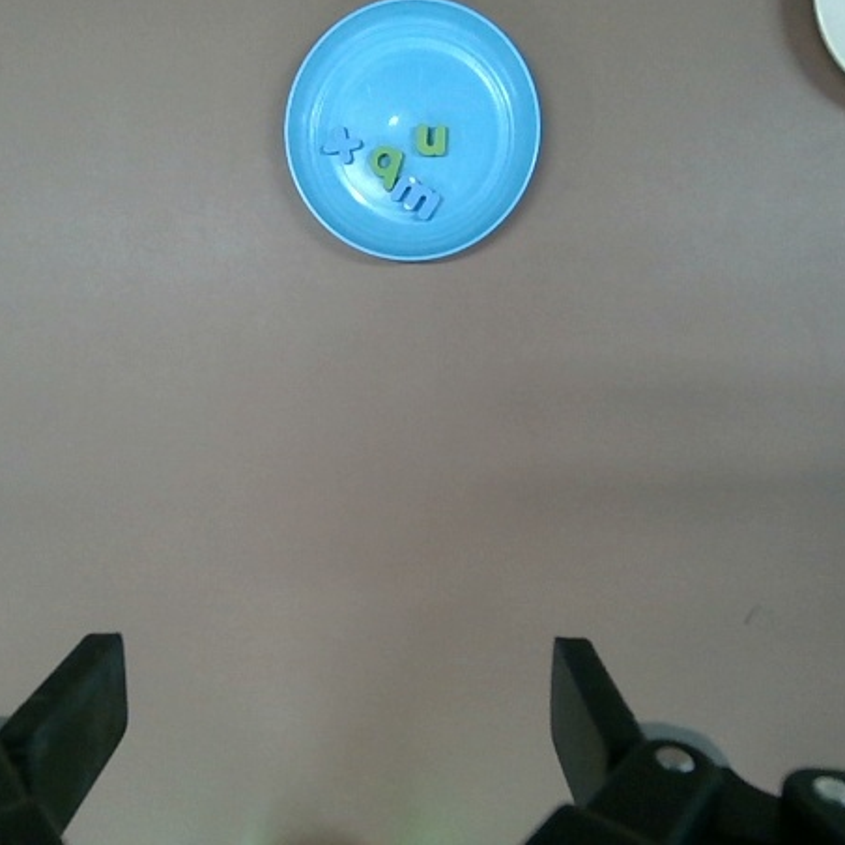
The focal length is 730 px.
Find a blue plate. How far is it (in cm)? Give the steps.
Location: (412, 68)
Edge pixels: (286, 128), (539, 128)
Apparent size = 539 - 286 = 253 px
True size: about 19.8 cm
Distance = focal length * true size / apparent size = 730 * 19.8 / 253 = 57.1 cm
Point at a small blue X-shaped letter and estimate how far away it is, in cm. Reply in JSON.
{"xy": [343, 144], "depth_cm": 58.5}
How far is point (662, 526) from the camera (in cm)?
62.7
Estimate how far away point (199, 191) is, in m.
0.605
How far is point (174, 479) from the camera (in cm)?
64.4
